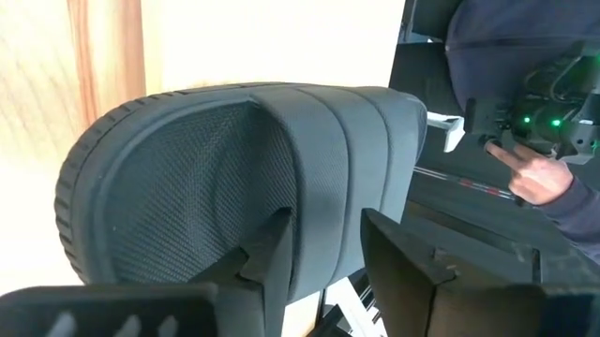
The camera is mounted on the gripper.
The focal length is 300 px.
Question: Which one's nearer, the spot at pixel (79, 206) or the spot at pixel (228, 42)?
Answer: spot at pixel (79, 206)

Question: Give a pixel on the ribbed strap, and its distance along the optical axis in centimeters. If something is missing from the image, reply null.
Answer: (347, 160), 11.3 cm

